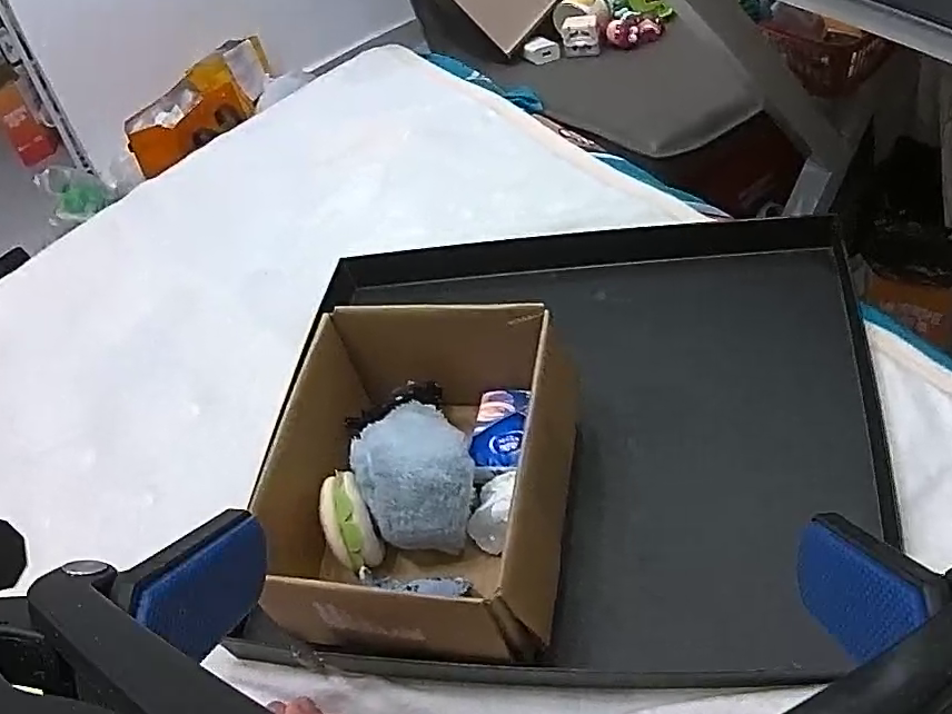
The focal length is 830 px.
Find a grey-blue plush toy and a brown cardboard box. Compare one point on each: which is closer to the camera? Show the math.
Grey-blue plush toy: at (410, 459), depth ≈ 47.4 cm
Brown cardboard box: at (362, 354), depth ≈ 57.1 cm
Depths: 47.4 < 57.1
Answer: grey-blue plush toy
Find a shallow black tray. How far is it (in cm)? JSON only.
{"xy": [720, 354], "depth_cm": 58.5}
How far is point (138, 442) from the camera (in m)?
0.643
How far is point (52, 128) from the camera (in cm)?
210.7
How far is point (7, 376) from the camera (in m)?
0.752
